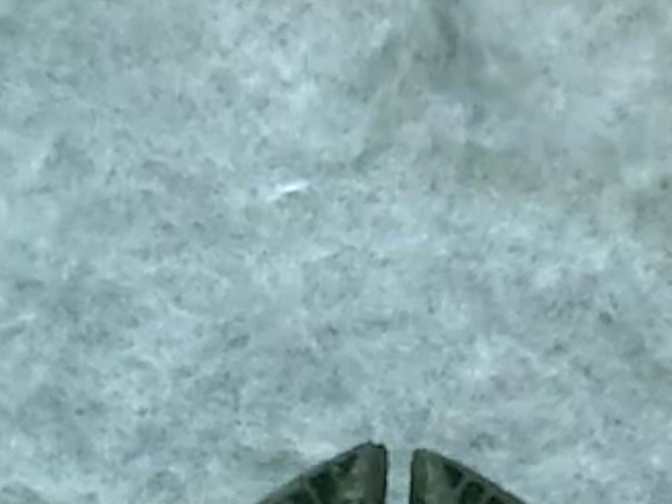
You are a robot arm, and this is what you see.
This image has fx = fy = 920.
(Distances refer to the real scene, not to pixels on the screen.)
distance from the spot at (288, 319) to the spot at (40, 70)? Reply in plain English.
A string stretched from the spot at (288, 319) to the spot at (40, 70) would measure 5.6 cm.
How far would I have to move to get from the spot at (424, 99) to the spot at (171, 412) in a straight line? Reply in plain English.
The direct distance between the spot at (424, 99) and the spot at (171, 412) works out to 6.1 cm.
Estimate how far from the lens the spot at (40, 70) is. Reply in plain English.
From the lens, the spot at (40, 70) is about 15.5 cm away.
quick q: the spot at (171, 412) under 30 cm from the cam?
yes
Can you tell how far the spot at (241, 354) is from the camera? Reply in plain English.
Relative to the camera, the spot at (241, 354) sits at a depth of 14.2 cm.
